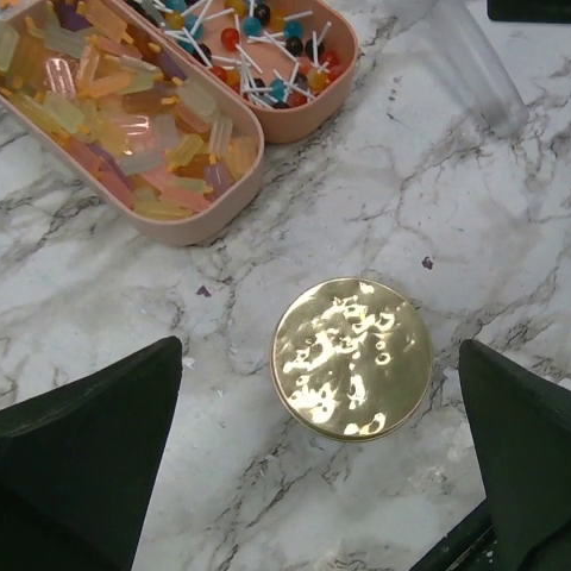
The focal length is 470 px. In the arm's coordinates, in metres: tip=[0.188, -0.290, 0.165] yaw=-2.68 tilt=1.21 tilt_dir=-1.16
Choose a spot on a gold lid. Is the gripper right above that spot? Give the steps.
Gold lid: pixel (351, 351)
Spot straight below the gripper: (305, 385)
Offset right in the image ≈ 0.023 m
Offset up in the image ≈ 0.017 m
Image right, in the arm's axes = (cos(yaw), sin(yaw)) = (cos(-2.68), sin(-2.68)) = (-0.895, -0.445)
Image up, in the arm's axes = (-sin(yaw), cos(yaw)) = (0.445, -0.895)
Move = offset right * image right + offset up * image up = 0.023 * (-0.895, -0.445) + 0.017 * (0.445, -0.895) = (-0.013, -0.025) m
New position = tip + move = (0.188, -0.290) + (-0.013, -0.025) = (0.175, -0.315) m
Length of the move = sqrt((-0.013)^2 + (-0.025)^2) = 0.028 m
Lined up (within 0.02 m)? 0.028 >= 0.02, so no
